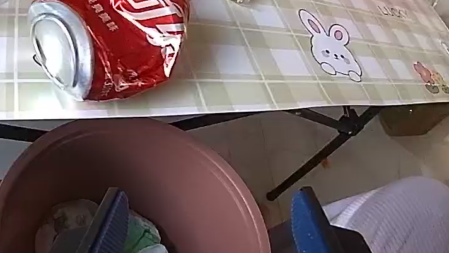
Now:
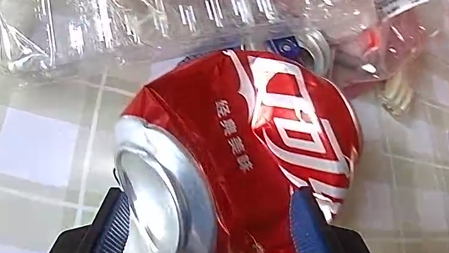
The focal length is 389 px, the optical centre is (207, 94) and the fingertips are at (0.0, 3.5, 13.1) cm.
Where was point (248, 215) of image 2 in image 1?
[119, 54]
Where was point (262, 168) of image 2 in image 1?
[124, 27]
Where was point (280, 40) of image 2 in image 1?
out of view
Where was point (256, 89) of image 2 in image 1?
out of view
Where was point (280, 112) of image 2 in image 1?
out of view
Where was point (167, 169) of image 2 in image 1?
[58, 19]
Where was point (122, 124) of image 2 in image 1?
[30, 9]
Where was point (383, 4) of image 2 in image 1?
out of view
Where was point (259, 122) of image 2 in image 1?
[115, 0]
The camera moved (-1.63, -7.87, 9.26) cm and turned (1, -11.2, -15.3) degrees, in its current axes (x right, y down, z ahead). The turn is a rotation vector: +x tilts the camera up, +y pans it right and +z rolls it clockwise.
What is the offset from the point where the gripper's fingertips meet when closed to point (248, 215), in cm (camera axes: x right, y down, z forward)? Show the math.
Match in image 1: (119, 54)
Lens distortion: small
With the camera's turn undone = (119, 54) rotated by (-1, 11.2, 15.3) degrees = (208, 50)
Shift in y = 50 - 215 = -165 px
Pixels from centre = 50 - 94 = -44 px
Depth = (focal length * move down - pixels from centre * move ahead) / shift = (389 * (-7.87) - (-44) * 9.26) / (-165) = (-3061.43 - (-407.44)) / (-165) = -2653.99 / (-165) = 16.1 cm
Right of the camera: about 1.8 cm
Down from the camera: about 5.2 cm
Offset = (right, down, depth) - fingertips = (1.8, 5.2, 16.1) - (0.0, 3.5, 13.1) = (1.8, 1.7, 3.0) cm
Would the fingertips close on that exact spot? no
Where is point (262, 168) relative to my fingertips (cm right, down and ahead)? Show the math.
Match in image 1: (124, 27)
Lens distortion: small
With the camera's turn undone = (124, 27) rotated by (-1, 11.2, 15.3) degrees = (220, 26)
Shift in y = 26 - 168 = -142 px
Pixels from centre = 26 - 94 = -68 px
Depth = (focal length * move down - pixels from centre * move ahead) / shift = (389 * (-7.87) - (-68) * 9.26) / (-142) = (-3061.43 - (-629.68)) / (-142) = -2431.75 / (-142) = 17.1 cm
Right of the camera = (x - centre x) * depth / focal length = (262 - 207) * 17.1 / 389 = 2.4 cm
Down from the camera = (y - centre y) * depth / focal length = (168 - 94) * 17.1 / 389 = 3.3 cm
Offset = (right, down, depth) - fingertips = (2.4, 3.3, 17.1) - (0.0, 3.5, 13.1) = (2.4, -0.2, 4.0) cm
Would the fingertips close on that exact spot? no
